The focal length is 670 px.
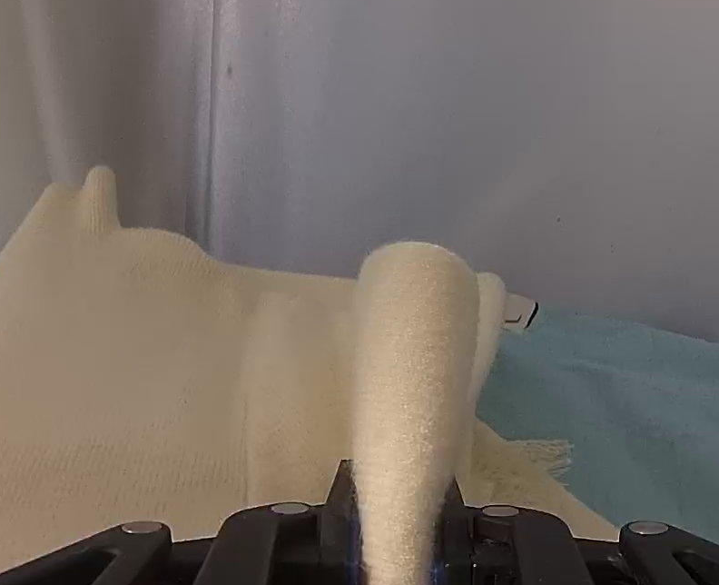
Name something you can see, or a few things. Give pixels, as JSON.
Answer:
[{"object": "cream garment", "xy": [95, 392]}]

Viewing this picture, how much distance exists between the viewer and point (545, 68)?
33.4cm

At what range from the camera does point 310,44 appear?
1.128 ft

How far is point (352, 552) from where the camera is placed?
0.300ft

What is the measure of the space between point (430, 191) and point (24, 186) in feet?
0.77

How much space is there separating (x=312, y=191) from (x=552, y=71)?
0.15m

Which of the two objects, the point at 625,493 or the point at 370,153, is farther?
the point at 370,153

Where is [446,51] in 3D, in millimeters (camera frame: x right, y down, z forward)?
(44, -124, 338)

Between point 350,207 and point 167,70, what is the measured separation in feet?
0.43

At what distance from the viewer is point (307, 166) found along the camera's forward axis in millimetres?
381

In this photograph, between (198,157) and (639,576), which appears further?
(198,157)

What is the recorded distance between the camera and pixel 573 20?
318 mm

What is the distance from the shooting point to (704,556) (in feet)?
0.25

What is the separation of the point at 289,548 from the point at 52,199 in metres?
0.25

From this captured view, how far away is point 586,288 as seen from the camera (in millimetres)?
394

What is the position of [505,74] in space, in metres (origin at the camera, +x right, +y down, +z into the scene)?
(0.074, -0.114, 0.339)

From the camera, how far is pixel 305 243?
1.328 feet

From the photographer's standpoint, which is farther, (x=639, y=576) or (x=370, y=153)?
(x=370, y=153)
